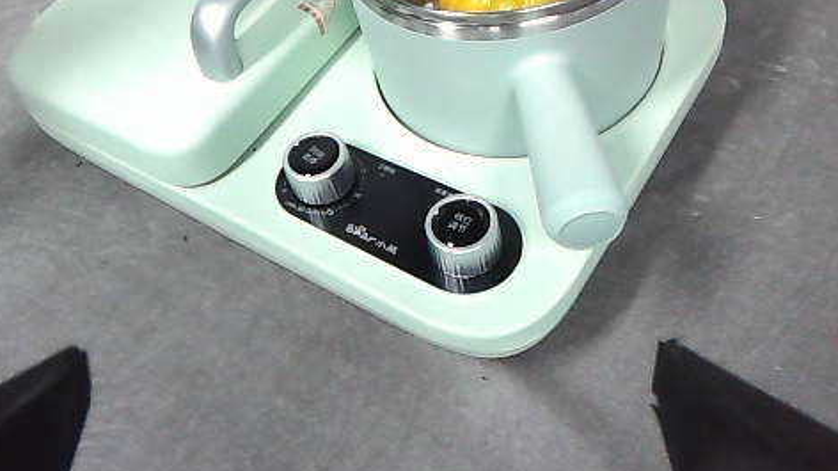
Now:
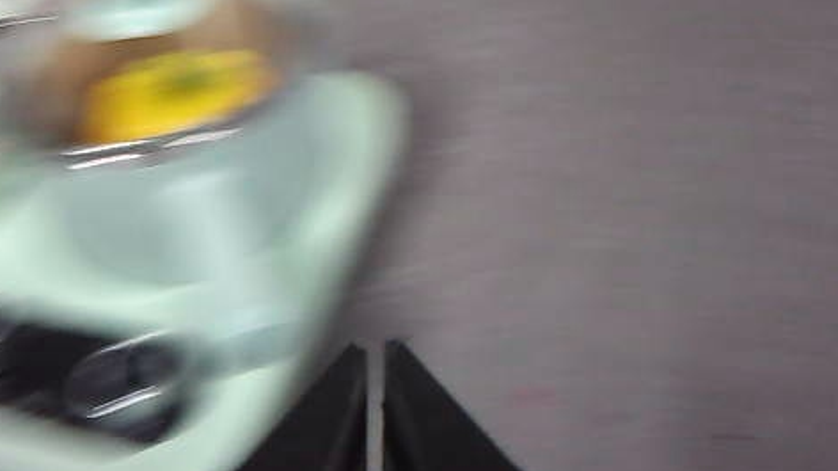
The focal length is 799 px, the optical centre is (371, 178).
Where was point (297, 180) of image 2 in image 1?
[620, 74]
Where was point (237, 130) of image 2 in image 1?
[576, 16]
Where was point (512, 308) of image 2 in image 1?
[820, 244]
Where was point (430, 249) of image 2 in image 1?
[736, 167]
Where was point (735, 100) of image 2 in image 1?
out of view
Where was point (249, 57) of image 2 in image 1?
out of view
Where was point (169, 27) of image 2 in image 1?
out of view
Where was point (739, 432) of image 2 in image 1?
out of view
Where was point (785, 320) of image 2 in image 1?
out of view
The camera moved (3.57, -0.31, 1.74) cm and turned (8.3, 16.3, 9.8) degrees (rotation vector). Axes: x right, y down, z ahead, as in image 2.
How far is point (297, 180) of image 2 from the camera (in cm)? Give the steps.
Match in image 1: (620, 74)
Lens distortion: small
With the camera's turn undone = (620, 74) rotated by (-8.3, -16.3, -9.8) degrees = (374, 173)
Disparity in x = 374 − 297 = 77 px
Pixels from centre = 374 − 371 = 3 px
Depth = (focal length × move right − pixels from centre × move ahead) / disparity = (799 × 3.57 − 3 × 1.74) / 77 = (2852.43 − 5.22) / 77 = 2847.21 / 77 = 37.0 cm
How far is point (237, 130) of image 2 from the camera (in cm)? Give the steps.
Match in image 1: (576, 16)
Lens distortion: small
With the camera's turn undone = (576, 16) rotated by (-8.3, -16.3, -9.8) degrees = (324, 125)
Disparity in x = 324 − 237 = 87 px
Pixels from centre = 324 − 371 = -47 px
Depth = (focal length × move right − pixels from centre × move ahead) / disparity = (799 × 3.57 − (-47) × 1.74) / 87 = (2852.43 − (-81.78)) / 87 = 2934.21 / 87 = 33.7 cm
